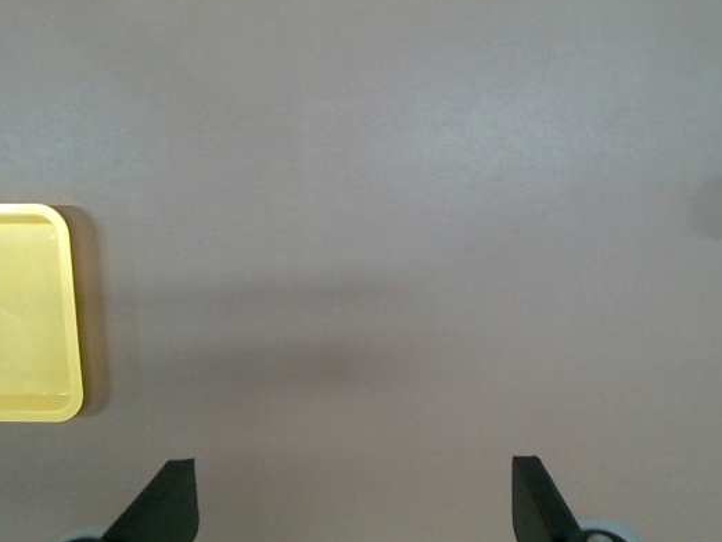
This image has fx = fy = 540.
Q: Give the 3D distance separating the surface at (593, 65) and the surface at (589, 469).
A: Somewhere around 478 mm.
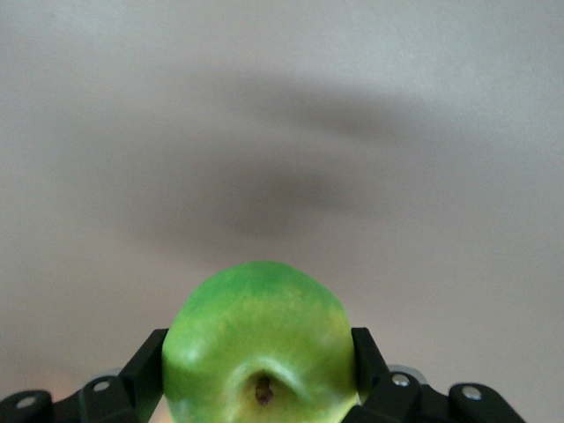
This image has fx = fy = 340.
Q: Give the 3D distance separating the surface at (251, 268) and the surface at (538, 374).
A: Somewhere around 435 mm.
